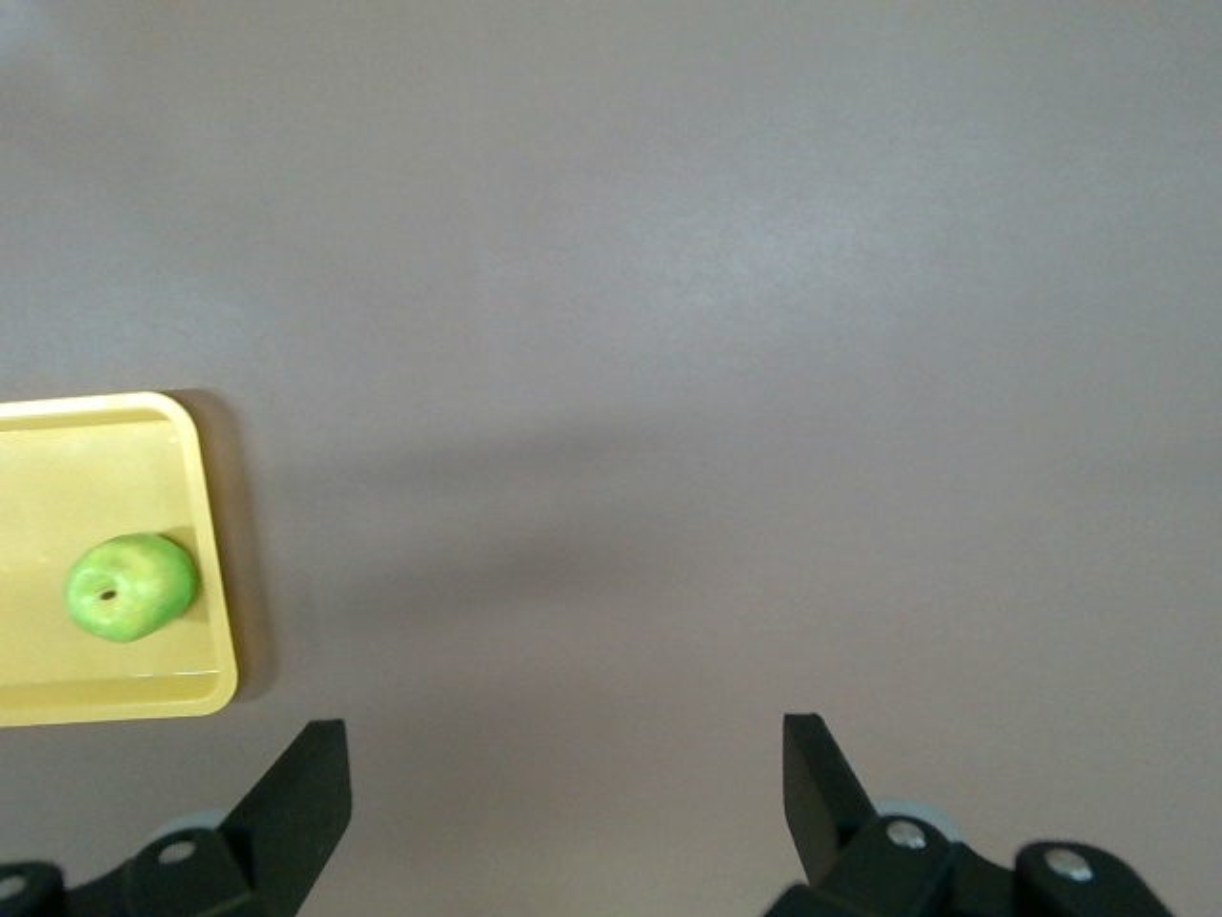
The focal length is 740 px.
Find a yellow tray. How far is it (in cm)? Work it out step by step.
Pixel: (100, 467)
Opposite edges: (103, 396), (119, 718)
Size in the image = sqrt((119 - 103)**2 + (718 - 396)**2) = 322 px
Actual size ~ 26.3 cm
Distance from the camera = focal length * actual size / size in the image = 740 * 26.3 / 322 = 60.4 cm
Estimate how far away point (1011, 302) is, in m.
0.538
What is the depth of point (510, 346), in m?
0.563
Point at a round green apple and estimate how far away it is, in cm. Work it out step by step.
Pixel: (128, 583)
Opposite edges: (111, 538), (149, 632)
Size in the image = sqrt((149 - 111)**2 + (632 - 538)**2) = 101 px
Actual size ~ 7.6 cm
Distance from the camera = focal length * actual size / size in the image = 740 * 7.6 / 101 = 55.7 cm
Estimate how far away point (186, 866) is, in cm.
10.0
